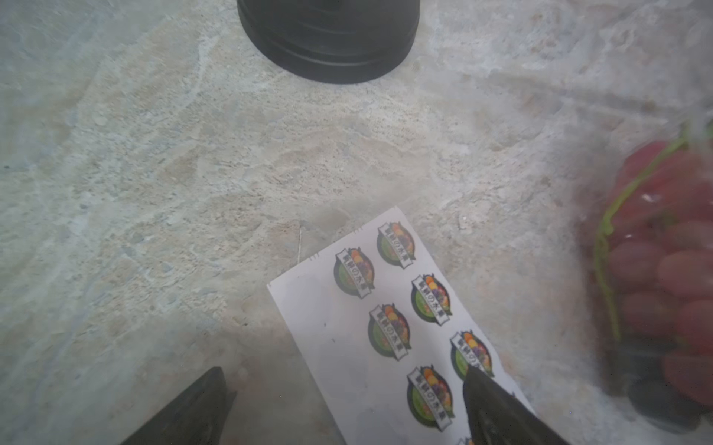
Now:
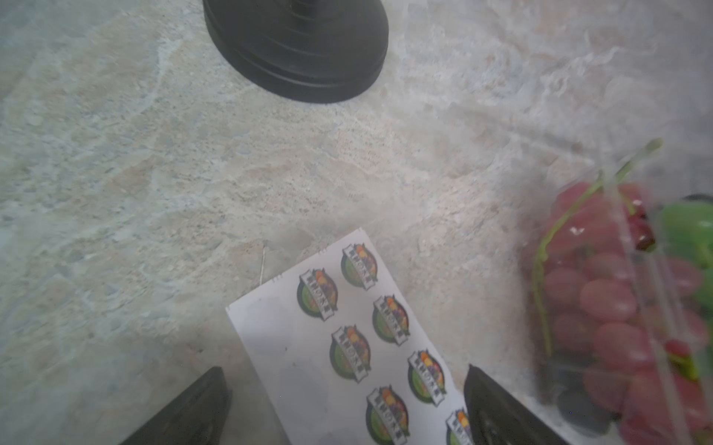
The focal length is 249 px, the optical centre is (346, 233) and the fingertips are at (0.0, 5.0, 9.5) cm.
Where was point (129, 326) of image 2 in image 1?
[183, 300]
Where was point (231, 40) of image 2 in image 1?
[263, 28]
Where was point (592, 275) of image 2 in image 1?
[672, 247]
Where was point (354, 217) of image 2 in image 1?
[389, 195]
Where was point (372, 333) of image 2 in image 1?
[411, 312]
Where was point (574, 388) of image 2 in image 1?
[650, 377]
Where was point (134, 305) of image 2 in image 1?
[187, 281]
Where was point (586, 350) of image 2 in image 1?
[667, 333]
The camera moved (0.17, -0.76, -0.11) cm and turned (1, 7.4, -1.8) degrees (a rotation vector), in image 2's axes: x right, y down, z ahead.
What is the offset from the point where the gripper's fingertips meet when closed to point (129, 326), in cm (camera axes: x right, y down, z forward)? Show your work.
In image 1: (183, 300)
Lens distortion: small
Corrected for the turn = (183, 300) rotated by (-1, -7.4, 1.8) degrees = (129, 306)
Disparity in y = 306 - 326 = -20 px
Pixels from centre = 306 - 233 = 73 px
Depth = (focal length * move down - pixels from centre * move ahead) / disparity = (249 * (-0.76) - 73 * (-0.11)) / (-20) = (-189.24 - (-8.03)) / (-20) = -181.21 / (-20) = 9.1 cm
Right of the camera ~ -7.9 cm
Down from the camera ~ 3.2 cm
From the fingertips = (right, down, depth) - fingertips = (-7.9, 3.2, 9.1) - (0.0, 5.0, 9.5) = (-7.9, -1.8, -0.4) cm
Between the fingers? no
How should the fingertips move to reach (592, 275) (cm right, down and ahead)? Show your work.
In image 1: (672, 247)
Lens distortion: small, but non-square pixels can throw off triangulation
Depth ~ 12.2 cm
Right of the camera ~ 12.1 cm
Down from the camera ~ 1.9 cm
From the fingertips = (right, down, depth) - fingertips = (12.1, 1.9, 12.2) - (0.0, 5.0, 9.5) = (12.1, -3.1, 2.7) cm
Between the fingers? no
